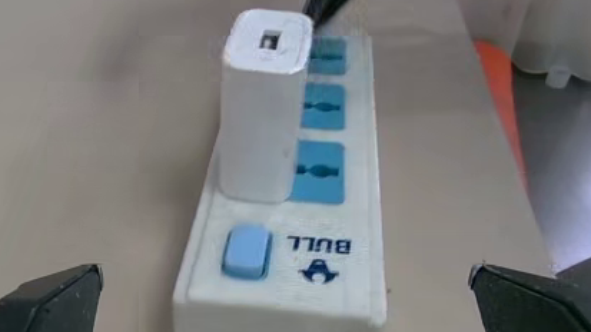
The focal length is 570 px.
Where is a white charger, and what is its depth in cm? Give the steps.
Location: (264, 106)
Edge pixels: (245, 201), (272, 11)
Size in the image = sqrt((272 - 245)^2 + (201 - 11)^2) = 192 px
Real size: about 5.7 cm
Depth = focal length * real size / size in the image = 570 * 5.7 / 192 = 16.9 cm
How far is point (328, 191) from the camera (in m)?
0.18
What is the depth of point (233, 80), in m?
0.15
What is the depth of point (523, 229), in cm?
22.0
